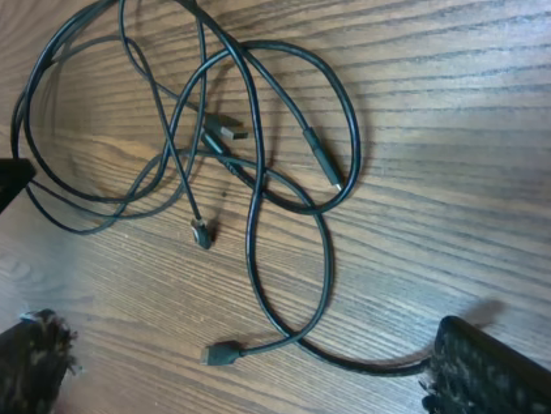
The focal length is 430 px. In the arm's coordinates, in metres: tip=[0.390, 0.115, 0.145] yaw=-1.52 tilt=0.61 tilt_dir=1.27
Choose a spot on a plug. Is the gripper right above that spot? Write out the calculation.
Plug: at (221, 353)
Spot straight below the gripper: (418, 193)
Offset right in the image ≈ -0.128 m
Offset up in the image ≈ -0.144 m
Image right, in the arm's axes = (cos(yaw), sin(yaw)) = (cos(-1.52), sin(-1.52)) = (0.051, -0.999)
Image up, in the arm's axes = (-sin(yaw), cos(yaw)) = (0.999, 0.051)
Move = offset right * image right + offset up * image up = -0.128 * (0.051, -0.999) + (-0.144) * (0.999, 0.051) = (-0.150, 0.121) m
Target = tip + move = (0.390, 0.115) + (-0.150, 0.121) = (0.240, 0.236) m
Distance to move = sqrt((-0.150)^2 + 0.121^2) = 0.193 m
Lined up (within 0.02 m)? 0.193 >= 0.02, so no
